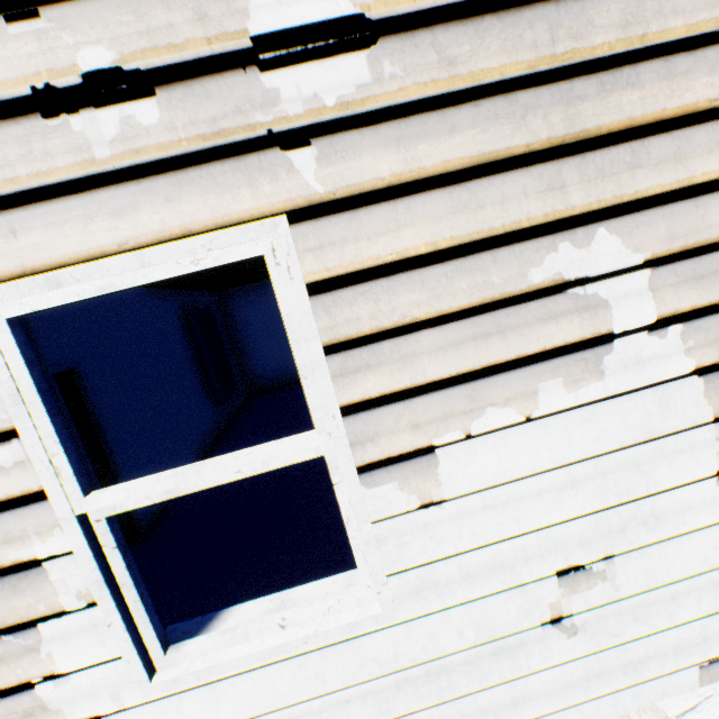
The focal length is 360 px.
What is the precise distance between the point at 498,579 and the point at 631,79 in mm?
1906

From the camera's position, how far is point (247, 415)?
882 centimetres

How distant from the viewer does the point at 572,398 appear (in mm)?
1386

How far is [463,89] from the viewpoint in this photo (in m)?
1.16

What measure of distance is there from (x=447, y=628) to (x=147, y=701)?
1.23 metres

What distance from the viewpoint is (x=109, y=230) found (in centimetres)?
113

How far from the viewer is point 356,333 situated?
126cm

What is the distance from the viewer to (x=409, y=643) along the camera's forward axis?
150cm

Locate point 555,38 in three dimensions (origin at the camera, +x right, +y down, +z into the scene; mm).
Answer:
(635, -1039, 1164)

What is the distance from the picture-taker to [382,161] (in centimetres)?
117

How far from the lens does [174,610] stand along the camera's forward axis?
314cm

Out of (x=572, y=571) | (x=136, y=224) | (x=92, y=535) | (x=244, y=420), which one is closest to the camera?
(x=136, y=224)

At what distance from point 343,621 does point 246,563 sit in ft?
8.19

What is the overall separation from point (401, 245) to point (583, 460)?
111cm

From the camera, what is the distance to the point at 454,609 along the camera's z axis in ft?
4.90

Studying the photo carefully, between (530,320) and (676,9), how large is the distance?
111 cm

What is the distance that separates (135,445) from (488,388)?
5102 millimetres

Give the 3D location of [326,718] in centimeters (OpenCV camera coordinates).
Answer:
(-14, 152, 152)

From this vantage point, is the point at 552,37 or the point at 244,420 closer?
the point at 552,37

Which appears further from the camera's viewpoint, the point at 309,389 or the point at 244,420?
the point at 244,420

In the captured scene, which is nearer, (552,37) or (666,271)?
(552,37)

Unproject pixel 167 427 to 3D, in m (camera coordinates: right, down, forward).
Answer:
(-3.11, 1.10, 5.84)

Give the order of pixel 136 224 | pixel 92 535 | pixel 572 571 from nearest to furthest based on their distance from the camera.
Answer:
pixel 136 224 → pixel 92 535 → pixel 572 571
